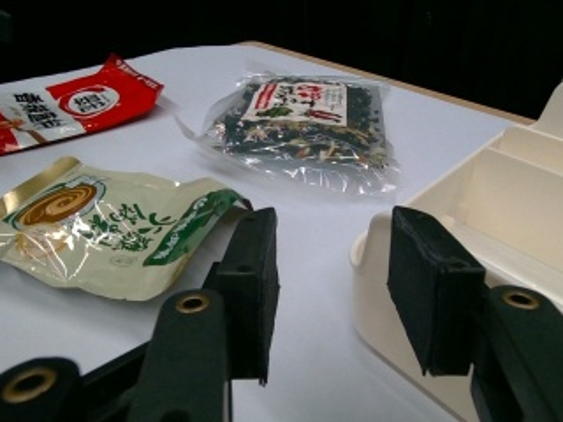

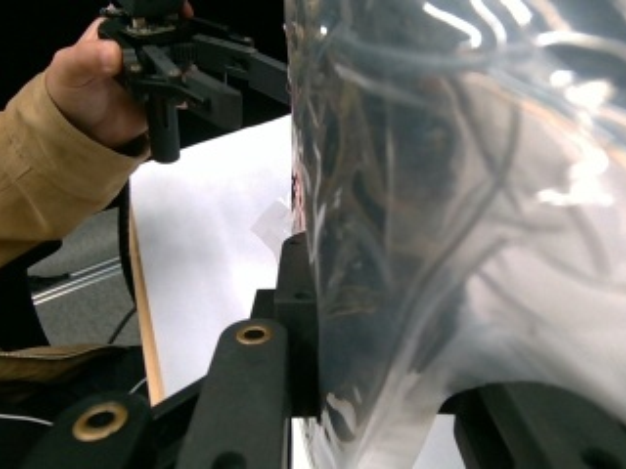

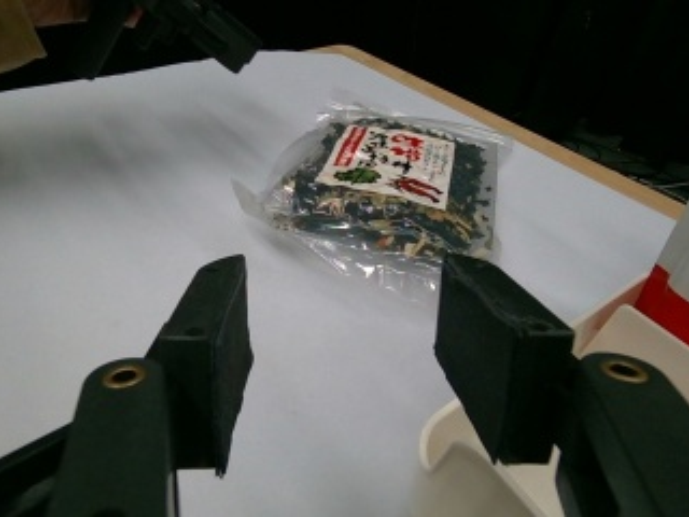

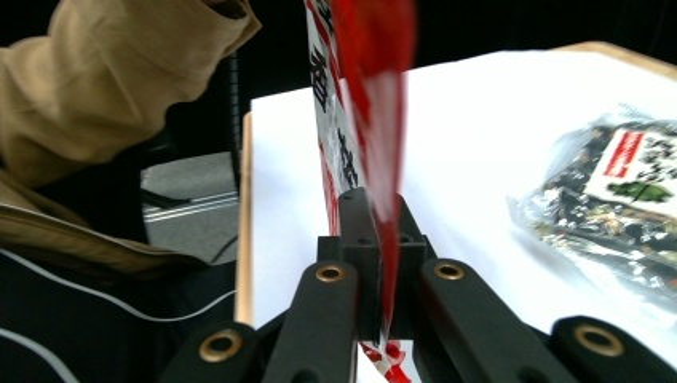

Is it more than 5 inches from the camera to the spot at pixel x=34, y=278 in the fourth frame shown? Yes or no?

yes

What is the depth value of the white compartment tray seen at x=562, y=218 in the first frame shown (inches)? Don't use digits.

nine inches

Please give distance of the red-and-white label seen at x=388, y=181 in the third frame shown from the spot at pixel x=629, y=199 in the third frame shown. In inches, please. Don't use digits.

nine inches

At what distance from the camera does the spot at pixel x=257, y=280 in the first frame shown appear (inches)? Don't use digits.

three inches

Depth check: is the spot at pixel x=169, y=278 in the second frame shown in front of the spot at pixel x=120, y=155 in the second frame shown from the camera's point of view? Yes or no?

no

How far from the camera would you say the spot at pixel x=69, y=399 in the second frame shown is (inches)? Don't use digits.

seventeen inches

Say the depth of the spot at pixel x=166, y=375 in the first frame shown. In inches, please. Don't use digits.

two inches

